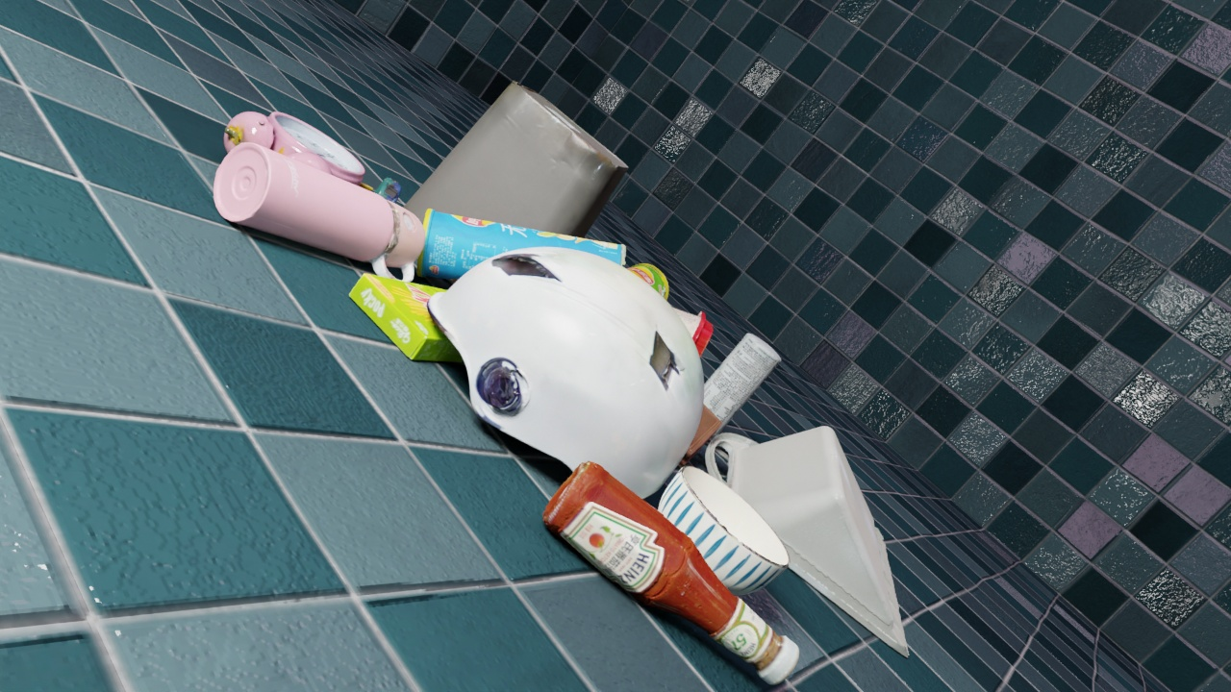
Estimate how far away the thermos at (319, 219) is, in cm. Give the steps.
Edge pixels: (214, 174), (423, 248)
Physical span across the line of sight ≈ 19.6 cm
Span in the image = √((423 - 214)² + (248 - 174)²) = 222 px
Focal length ≈ 880 px
Depth = focal length × physical span / span in the image = 880 × 19.6 / 222 = 77.7 cm
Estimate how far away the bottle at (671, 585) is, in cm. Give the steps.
Edge pixels: (559, 487), (793, 669)
Physical span across the line of sight ≈ 21.1 cm
Span in the image = √((793 - 559)² + (669 - 487)²) = 296 px
Depth = focal length × physical span / span in the image = 880 × 21.1 / 296 = 62.7 cm
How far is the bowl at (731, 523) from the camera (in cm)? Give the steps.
Edge pixels: (674, 474), (769, 583)
Physical span across the line of sight ≈ 12.0 cm
Span in the image = √((769 - 674)² + (583 - 474)²) = 145 px
Depth = focal length × physical span / span in the image = 880 × 12.0 / 145 = 72.8 cm
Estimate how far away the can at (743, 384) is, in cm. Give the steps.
Edge pixels: (768, 343), (711, 412)
Physical span across the line of sight ≈ 11.9 cm
Span in the image = √((768 - 711)² + (412 - 343)²) = 89 px
Depth = focal length × physical span / span in the image = 880 × 11.9 / 89 = 117.7 cm
